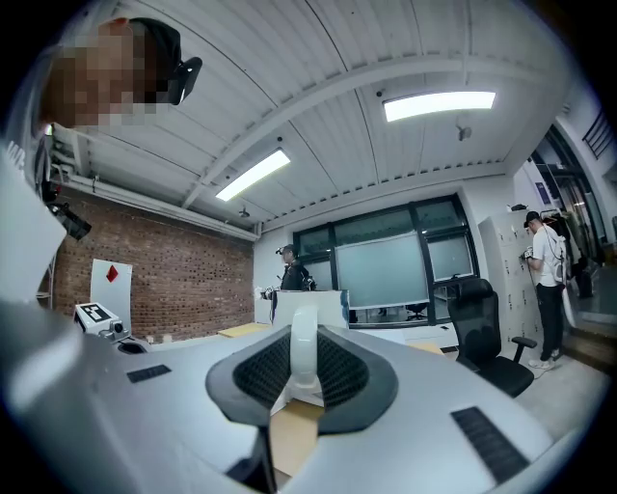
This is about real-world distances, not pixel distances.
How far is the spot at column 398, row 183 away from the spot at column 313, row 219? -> 180.4cm.
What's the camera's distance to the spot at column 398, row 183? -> 224.1cm.
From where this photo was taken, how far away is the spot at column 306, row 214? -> 308.3cm.
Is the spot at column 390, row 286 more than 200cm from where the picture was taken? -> Yes.
